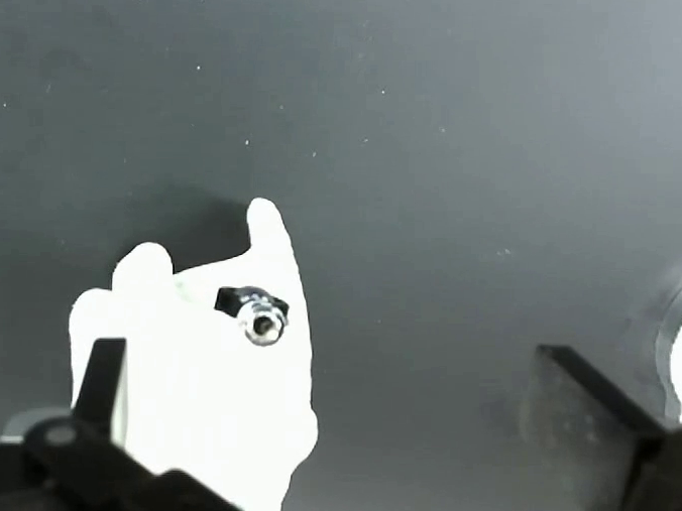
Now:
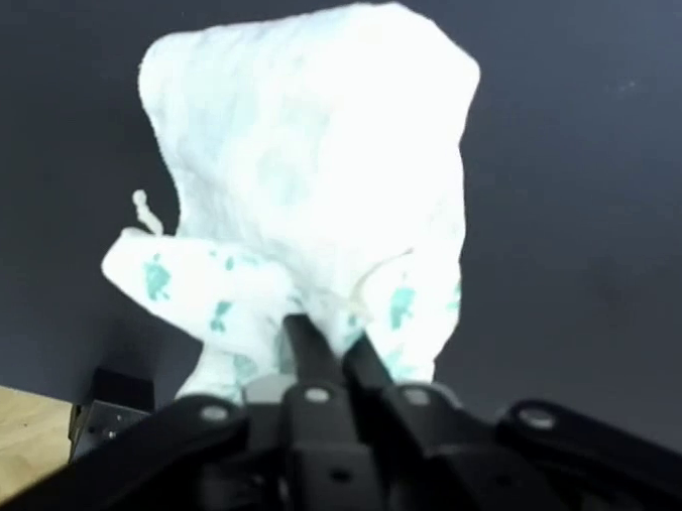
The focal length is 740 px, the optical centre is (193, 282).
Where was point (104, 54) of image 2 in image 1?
[64, 224]
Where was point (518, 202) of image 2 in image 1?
[420, 345]
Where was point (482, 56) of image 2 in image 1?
[382, 228]
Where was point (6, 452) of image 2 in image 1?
out of view
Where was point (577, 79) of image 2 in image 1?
[462, 246]
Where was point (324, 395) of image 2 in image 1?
on the gripper
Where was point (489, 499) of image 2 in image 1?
on the gripper
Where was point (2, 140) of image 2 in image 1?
out of view
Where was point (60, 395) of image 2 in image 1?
out of view
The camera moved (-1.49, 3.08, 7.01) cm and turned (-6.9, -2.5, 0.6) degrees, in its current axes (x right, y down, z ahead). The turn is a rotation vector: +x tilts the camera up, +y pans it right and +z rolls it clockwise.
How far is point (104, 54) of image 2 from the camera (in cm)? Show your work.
Match in image 1: (64, 224)
Lens distortion: small
Without the rotation = (64, 224) rotated by (6.9, 2.5, -0.6) degrees = (94, 135)
Disparity in y = 135 − 54 = 81 px
Pixels from centre = 135 − 282 = -147 px
Depth = (focal length × move down − pixels from centre × move ahead) ÷ disparity = (740 × 3.08 − (-147) × 7.01) ÷ 81 = (2279.2 − (-1030.47)) ÷ 81 = 3309.67 ÷ 81 = 40.9 cm
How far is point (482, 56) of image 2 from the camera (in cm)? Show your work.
Match in image 1: (382, 228)
Lens distortion: small
Without the rotation = (382, 228) rotated by (6.9, 2.5, -0.6) degrees = (419, 134)
Disparity in y = 134 − 56 = 78 px
Pixels from centre = 134 − 282 = -148 px
Depth = (focal length × move down − pixels from centre × move ahead) ÷ disparity = (740 × 3.08 − (-148) × 7.01) ÷ 78 = (2279.2 − (-1037.48)) ÷ 78 = 3316.68 ÷ 78 = 42.5 cm
